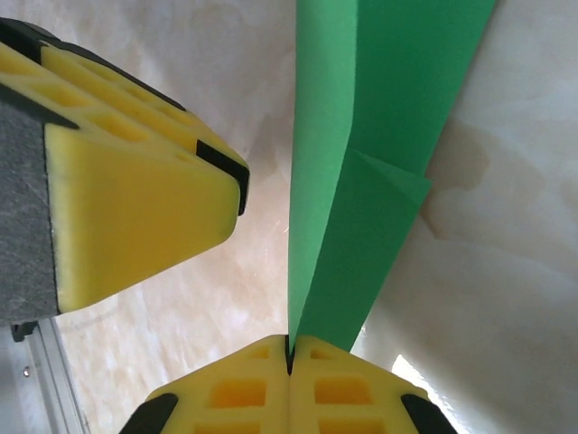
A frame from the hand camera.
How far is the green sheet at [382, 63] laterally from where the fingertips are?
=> right: 2.4 cm
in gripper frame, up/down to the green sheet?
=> up: 6.9 cm
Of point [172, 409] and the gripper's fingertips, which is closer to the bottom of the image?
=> point [172, 409]
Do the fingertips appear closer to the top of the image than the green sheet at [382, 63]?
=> no
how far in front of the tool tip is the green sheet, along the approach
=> roughly 3.2 cm
